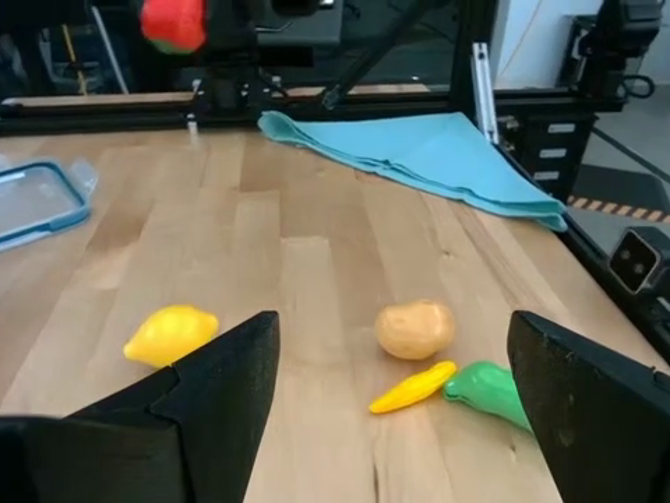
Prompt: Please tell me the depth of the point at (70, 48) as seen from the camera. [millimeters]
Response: I'd estimate 2188 millimeters.

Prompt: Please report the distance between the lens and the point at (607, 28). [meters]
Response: About 0.681 meters from the camera.

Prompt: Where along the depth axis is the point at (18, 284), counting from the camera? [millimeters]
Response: Maybe 398 millimeters.

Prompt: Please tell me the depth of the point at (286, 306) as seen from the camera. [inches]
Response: About 14.7 inches.

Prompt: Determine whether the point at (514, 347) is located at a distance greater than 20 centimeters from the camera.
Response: No.

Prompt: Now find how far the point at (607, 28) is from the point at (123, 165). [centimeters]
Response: My estimate is 73.6 centimeters.

